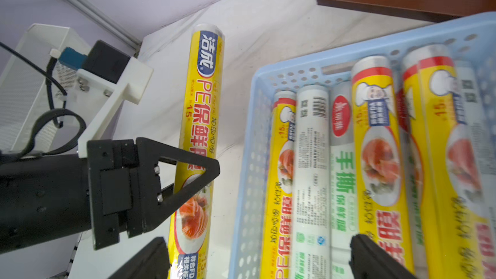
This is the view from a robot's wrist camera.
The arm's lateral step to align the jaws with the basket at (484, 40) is 21.5 cm to the right.
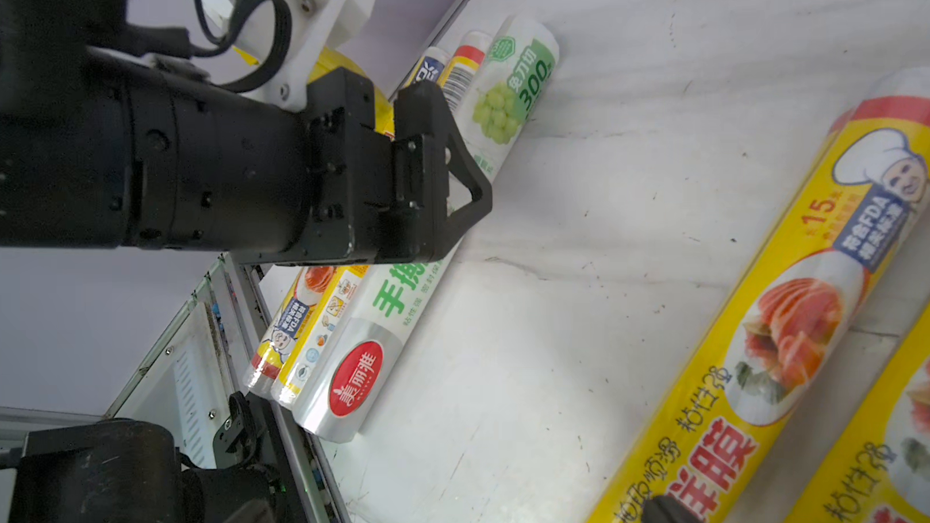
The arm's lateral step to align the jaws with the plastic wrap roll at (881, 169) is 16.2 cm to the right.
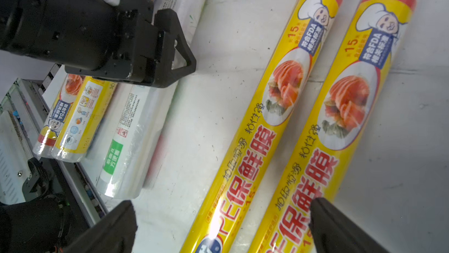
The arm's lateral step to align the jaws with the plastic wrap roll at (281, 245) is 4.5 cm to the right.
